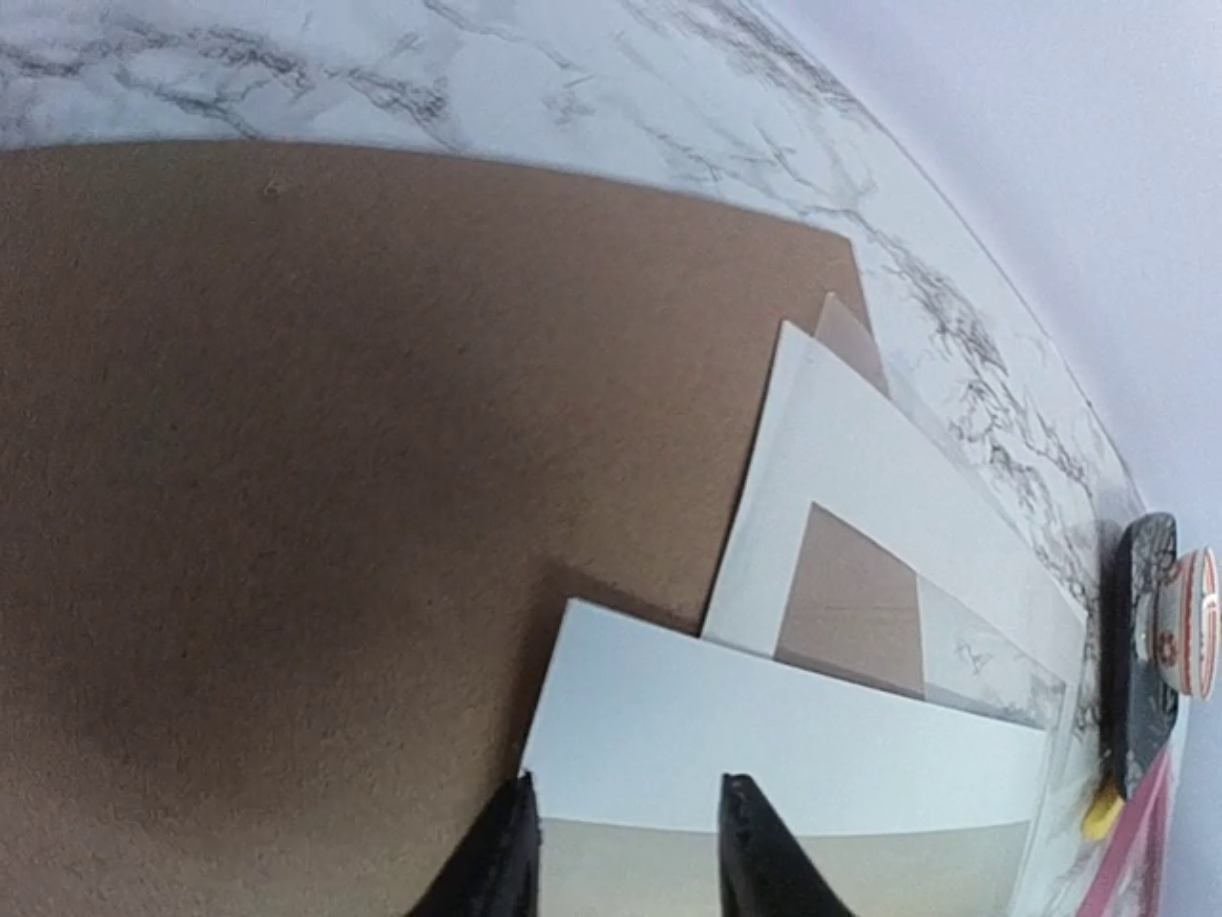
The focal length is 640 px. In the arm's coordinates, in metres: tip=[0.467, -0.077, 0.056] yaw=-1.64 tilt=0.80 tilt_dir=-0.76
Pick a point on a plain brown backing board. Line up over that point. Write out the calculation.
Plain brown backing board: pixel (346, 409)
Where the gripper would land: (520, 747)
Error right in the picture ≈ -0.037 m
Error up in the picture ≈ 0.070 m
Picture right, in the arm's axes = (cos(yaw), sin(yaw)) = (cos(-1.64), sin(-1.64)) = (-0.069, -0.998)
Picture up, in the arm's axes = (-sin(yaw), cos(yaw)) = (0.998, -0.069)
Move = error right × picture right + error up × picture up = -0.037 × (-0.069, -0.998) + 0.070 × (0.998, -0.069) = (0.072, 0.032) m
Target = tip + move = (0.467, -0.077) + (0.072, 0.032) = (0.539, -0.045) m
Length of the move = √(0.072² + 0.032²) = 0.079 m
Lined up before moving (within 0.02 m)? 0.079 ≥ 0.02, so no
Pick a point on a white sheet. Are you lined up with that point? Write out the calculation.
White sheet: pixel (652, 711)
Where the gripper would land: (520, 747)
Error right in the picture ≈ 0.034 m
Error up in the picture ≈ 0.003 m
Picture right, in the arm's axes = (cos(yaw), sin(yaw)) = (cos(-1.64), sin(-1.64)) = (-0.069, -0.998)
Picture up, in the arm's axes = (-sin(yaw), cos(yaw)) = (0.998, -0.069)
Move = error right × picture right + error up × picture up = 0.034 × (-0.069, -0.998) + 0.003 × (0.998, -0.069) = (0.001, -0.034) m
Target = tip + move = (0.467, -0.077) + (0.001, -0.034) = (0.468, -0.111) m
Length of the move = √(0.001² + (-0.034)²) = 0.034 m
Lined up (within 0.02 m)? 0.034 ≥ 0.02, so no
